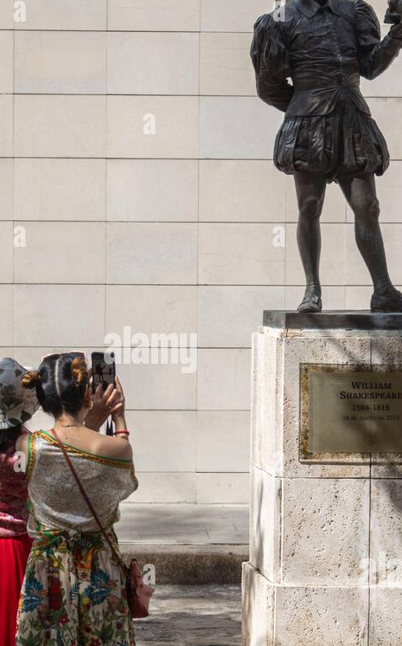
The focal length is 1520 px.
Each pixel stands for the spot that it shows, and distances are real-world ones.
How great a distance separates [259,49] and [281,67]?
17 centimetres

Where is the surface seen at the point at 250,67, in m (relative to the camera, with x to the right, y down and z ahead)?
(0.45, -2.32, 14.01)

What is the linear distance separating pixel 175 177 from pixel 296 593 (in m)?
6.31

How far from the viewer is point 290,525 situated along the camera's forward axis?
8.46 metres

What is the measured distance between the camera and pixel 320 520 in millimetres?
8478

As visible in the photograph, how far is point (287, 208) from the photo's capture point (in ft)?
46.3

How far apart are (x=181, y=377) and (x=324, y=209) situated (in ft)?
6.61

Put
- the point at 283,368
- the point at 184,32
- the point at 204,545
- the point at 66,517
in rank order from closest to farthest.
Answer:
the point at 66,517, the point at 283,368, the point at 204,545, the point at 184,32

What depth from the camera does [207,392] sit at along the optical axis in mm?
14018

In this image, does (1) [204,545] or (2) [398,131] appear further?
(2) [398,131]

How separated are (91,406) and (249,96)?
27.8 feet

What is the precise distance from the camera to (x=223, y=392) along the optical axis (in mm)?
14023

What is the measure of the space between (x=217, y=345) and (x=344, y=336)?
551 cm

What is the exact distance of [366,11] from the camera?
9.07 m

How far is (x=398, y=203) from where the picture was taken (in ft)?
46.3

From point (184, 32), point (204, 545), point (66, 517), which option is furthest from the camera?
point (184, 32)

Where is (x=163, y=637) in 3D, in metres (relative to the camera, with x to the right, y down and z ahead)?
(-0.24, 2.06, 9.92)

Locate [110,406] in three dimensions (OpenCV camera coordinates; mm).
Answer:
(-357, 328, 5987)

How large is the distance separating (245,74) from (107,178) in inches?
62.2

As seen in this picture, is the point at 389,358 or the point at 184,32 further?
the point at 184,32

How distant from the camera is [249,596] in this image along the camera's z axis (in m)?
9.00

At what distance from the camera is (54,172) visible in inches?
547

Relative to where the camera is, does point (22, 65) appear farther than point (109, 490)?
Yes
